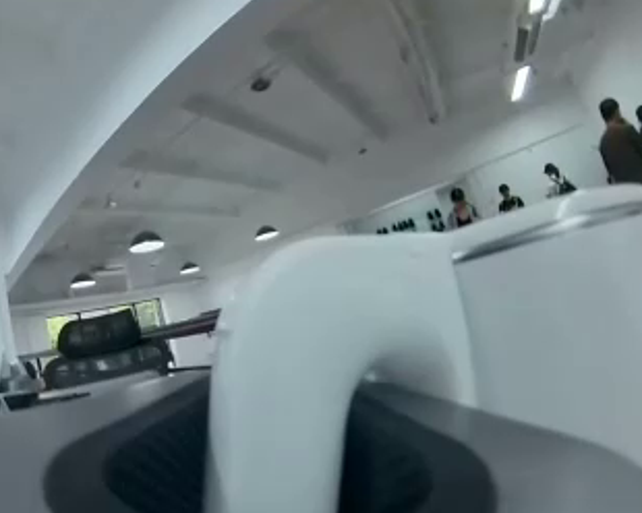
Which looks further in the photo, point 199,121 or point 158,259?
point 158,259

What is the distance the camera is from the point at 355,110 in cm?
508.4

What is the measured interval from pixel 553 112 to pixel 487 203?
2.365m

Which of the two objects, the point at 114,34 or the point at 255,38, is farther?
the point at 114,34

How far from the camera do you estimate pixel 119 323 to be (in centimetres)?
114.3

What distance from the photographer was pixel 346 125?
5879 millimetres

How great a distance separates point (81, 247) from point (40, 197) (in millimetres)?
4771

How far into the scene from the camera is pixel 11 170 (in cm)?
302.9

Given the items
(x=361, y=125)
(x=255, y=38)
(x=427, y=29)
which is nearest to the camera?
(x=255, y=38)

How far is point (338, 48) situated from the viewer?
3.532 meters

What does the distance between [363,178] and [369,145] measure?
0.815m

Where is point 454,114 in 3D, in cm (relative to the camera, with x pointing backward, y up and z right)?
(-633.4, 306.9, 304.4)

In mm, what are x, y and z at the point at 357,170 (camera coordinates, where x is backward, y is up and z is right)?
(-7407, 2071, 907)

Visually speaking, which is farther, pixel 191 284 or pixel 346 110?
pixel 191 284

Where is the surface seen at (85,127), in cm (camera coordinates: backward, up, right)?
(-183.3, 95.4, -177.0)

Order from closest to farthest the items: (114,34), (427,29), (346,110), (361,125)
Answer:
(114,34)
(427,29)
(346,110)
(361,125)

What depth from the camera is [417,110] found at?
236.93 inches

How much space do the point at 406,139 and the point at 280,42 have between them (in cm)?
446.5

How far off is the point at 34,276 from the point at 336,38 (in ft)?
25.472

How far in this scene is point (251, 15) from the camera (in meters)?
1.103

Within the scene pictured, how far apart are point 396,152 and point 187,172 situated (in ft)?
15.318

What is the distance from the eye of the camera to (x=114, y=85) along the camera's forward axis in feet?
5.339

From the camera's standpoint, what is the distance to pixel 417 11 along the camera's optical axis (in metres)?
2.903
